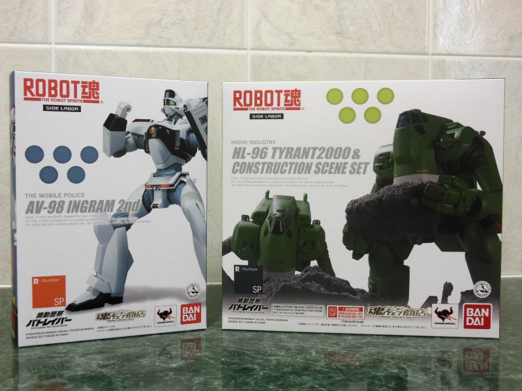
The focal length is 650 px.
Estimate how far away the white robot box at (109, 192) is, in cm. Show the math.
Opposite edges: (104, 75), (104, 339)
True span ≈ 20.3 cm
Span in pixels = 339 - 75 = 264 px
Distance from the camera = focal length · true span / span in pixels = 650 · 20.3 / 264 = 50.0 cm
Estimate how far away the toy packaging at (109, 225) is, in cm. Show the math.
Opposite edges: (109, 77), (109, 338)
True span ≈ 20.1 cm
Span in pixels = 338 - 77 = 261 px
Distance from the camera = focal length · true span / span in pixels = 650 · 20.1 / 261 = 50.1 cm
